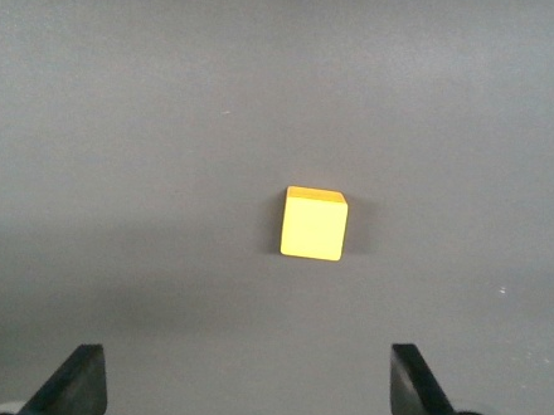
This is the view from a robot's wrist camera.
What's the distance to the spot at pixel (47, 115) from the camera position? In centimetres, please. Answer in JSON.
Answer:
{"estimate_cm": 43.7}
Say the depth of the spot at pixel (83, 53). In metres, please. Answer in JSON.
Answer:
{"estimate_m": 0.425}
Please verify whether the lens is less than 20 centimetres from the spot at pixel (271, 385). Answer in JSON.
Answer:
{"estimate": false}
